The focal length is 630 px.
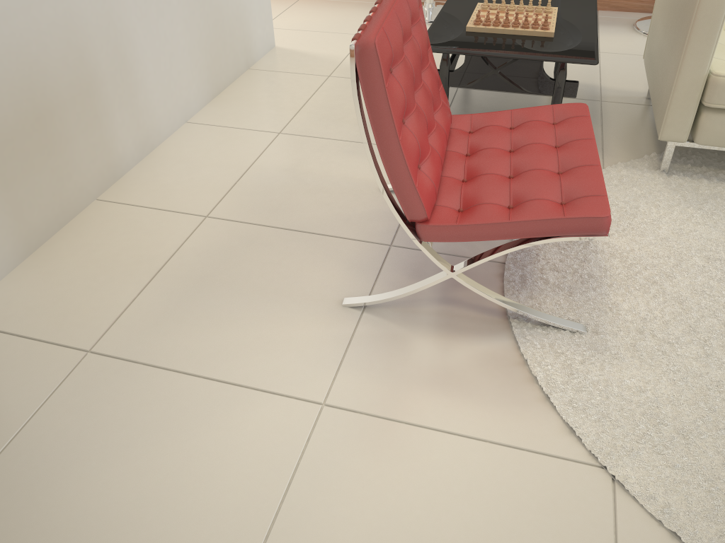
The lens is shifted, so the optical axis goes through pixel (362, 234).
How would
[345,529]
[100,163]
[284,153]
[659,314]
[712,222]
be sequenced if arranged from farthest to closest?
[284,153] → [100,163] → [712,222] → [659,314] → [345,529]

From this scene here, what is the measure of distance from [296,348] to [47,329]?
2.44 ft

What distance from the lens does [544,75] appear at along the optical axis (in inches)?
97.2

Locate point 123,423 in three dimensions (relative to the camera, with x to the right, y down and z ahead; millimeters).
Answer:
(-594, 471, 1558)

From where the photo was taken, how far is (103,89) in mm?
2369

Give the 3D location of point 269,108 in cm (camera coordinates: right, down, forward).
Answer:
(-46, -62, 307)

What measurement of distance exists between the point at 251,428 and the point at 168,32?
1.88 metres

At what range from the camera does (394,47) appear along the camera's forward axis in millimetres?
1530

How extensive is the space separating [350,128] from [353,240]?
34.4 inches

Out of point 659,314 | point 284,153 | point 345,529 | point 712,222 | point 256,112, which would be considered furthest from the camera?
point 256,112

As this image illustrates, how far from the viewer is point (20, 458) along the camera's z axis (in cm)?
148

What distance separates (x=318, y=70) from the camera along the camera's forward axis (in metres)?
3.46

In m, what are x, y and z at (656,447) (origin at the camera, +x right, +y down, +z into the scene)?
(0.69, 0.50, 1.46)

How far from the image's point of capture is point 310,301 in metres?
1.91

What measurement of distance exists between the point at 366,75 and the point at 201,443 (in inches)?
37.8

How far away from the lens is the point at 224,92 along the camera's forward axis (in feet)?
10.6

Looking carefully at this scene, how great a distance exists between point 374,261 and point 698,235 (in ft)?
3.64

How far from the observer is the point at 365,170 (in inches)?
100

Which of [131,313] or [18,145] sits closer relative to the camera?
[131,313]

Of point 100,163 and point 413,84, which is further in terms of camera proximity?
point 100,163

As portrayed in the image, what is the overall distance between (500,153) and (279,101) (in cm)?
153

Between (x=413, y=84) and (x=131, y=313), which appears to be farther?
(x=131, y=313)

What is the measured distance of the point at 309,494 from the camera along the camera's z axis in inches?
54.8
